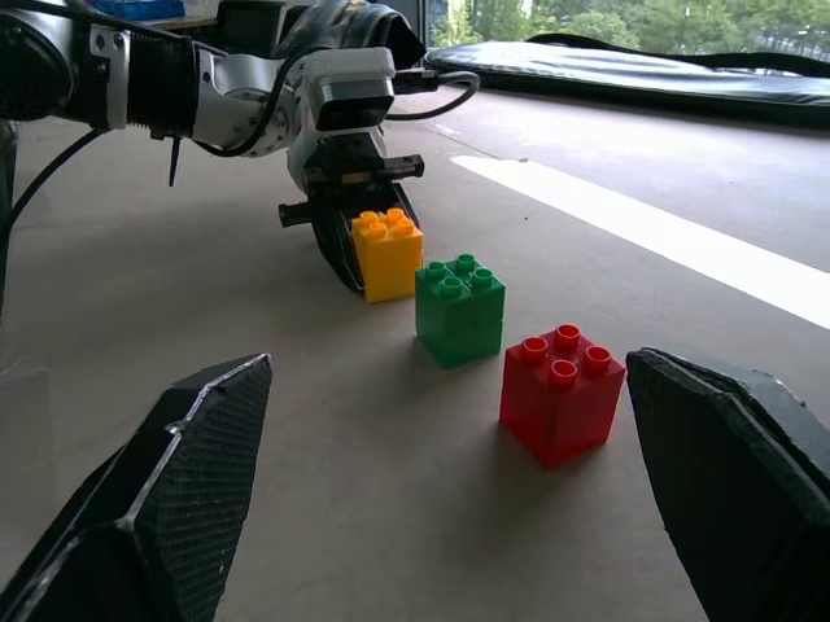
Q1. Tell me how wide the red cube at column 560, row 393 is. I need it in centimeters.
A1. 4.9 cm

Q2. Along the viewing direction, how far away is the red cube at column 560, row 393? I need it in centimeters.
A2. 17.1 cm

